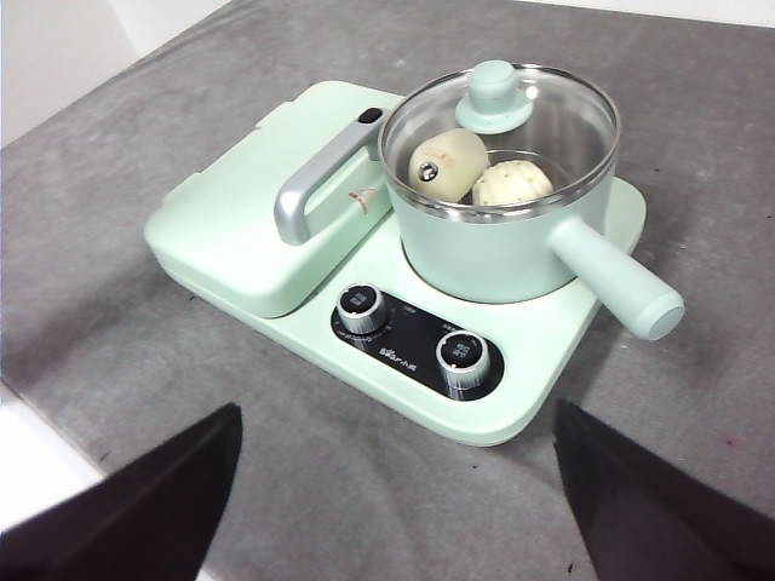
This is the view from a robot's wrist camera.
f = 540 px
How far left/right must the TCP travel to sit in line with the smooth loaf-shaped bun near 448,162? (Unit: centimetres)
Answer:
3.5 centimetres to the right
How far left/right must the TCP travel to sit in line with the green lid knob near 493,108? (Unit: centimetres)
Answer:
5.8 centimetres to the right
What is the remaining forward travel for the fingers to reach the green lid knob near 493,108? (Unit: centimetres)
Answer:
approximately 24.7 centimetres
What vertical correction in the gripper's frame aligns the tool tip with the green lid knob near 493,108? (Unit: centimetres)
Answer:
5.4 centimetres up
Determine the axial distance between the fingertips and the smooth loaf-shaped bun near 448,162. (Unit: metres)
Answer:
approximately 0.274 metres
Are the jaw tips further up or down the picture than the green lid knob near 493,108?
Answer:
down
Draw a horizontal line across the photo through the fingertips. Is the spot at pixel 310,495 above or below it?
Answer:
below
